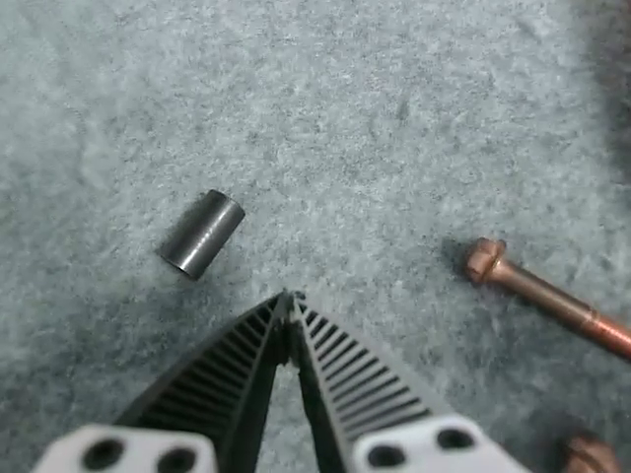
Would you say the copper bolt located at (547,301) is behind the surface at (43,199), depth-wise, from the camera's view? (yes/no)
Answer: no
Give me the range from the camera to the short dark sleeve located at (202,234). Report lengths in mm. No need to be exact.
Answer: approximately 173 millimeters
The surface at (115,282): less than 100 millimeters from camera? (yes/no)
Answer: no
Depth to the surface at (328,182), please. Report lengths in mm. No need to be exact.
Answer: approximately 192 millimeters
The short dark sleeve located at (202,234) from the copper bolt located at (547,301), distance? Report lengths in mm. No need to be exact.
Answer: approximately 130 millimeters
